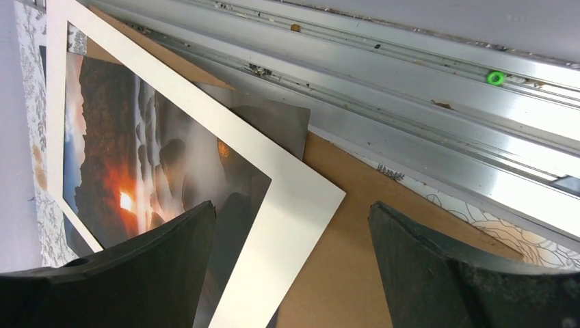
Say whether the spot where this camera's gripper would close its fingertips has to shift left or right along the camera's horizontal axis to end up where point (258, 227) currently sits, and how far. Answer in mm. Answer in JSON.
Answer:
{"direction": "left", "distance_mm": 26}

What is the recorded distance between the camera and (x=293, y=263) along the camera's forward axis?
22.2cm

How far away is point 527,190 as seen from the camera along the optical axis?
6.05 inches

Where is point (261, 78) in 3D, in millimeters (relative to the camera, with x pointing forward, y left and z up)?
(233, 25, 70)

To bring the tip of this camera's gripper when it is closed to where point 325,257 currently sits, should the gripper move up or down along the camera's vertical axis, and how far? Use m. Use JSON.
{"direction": "down", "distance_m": 0.044}

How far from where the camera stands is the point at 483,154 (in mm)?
163

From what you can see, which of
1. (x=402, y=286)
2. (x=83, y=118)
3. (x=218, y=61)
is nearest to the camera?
(x=402, y=286)

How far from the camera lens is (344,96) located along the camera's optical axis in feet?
0.66

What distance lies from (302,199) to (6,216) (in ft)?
1.82

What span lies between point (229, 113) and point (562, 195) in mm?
205

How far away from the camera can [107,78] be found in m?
0.30

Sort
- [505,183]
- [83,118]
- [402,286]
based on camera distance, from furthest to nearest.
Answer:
[83,118], [505,183], [402,286]

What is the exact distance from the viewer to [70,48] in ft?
1.08

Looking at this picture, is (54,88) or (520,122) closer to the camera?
(520,122)

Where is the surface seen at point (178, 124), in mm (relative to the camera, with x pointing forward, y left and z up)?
(255, 99, 38)

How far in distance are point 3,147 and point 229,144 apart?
0.44 m

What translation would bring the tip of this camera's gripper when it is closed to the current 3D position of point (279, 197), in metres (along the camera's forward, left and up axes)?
(0.065, 0.009, -0.003)

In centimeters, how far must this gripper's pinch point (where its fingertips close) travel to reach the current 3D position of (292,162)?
5.7

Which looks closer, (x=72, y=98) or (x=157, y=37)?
(x=157, y=37)

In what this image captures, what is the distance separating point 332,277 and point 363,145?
9.4cm

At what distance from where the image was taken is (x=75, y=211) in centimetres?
41.7

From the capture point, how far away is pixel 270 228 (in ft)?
0.74

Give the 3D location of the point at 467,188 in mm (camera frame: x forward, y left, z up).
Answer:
(166, -99, -12)

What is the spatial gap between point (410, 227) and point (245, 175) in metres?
0.15

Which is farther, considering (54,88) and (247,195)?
(54,88)

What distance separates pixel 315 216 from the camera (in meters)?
0.20

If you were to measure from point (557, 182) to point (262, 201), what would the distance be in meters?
0.17
